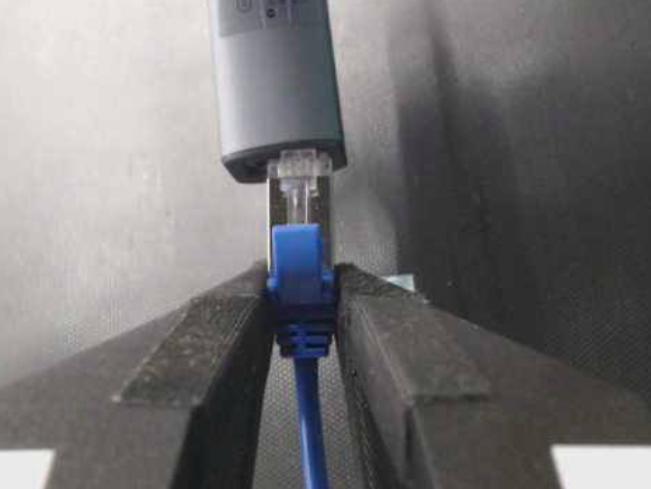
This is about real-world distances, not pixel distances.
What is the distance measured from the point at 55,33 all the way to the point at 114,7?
0.75 inches

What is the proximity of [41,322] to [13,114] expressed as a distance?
64 mm

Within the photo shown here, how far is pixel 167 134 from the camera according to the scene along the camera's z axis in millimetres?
238

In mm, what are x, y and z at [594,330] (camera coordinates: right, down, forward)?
(55, 18, 188)

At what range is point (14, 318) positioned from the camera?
0.23m

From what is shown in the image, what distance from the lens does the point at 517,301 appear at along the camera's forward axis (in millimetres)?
194

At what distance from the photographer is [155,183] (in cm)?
23.4

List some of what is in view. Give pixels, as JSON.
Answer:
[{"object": "clear plug", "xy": [303, 194]}, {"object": "hub", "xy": [270, 33]}, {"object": "LAN cable", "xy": [300, 274]}]

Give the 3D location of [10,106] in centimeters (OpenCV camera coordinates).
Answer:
(-8.9, -3.9, 25.5)

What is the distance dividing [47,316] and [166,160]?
0.05 metres

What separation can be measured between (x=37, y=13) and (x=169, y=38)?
1.79 inches

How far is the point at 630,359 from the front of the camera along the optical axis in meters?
0.18

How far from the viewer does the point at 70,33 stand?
0.26m

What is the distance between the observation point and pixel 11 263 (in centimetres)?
23.7

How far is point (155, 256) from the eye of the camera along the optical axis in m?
0.23
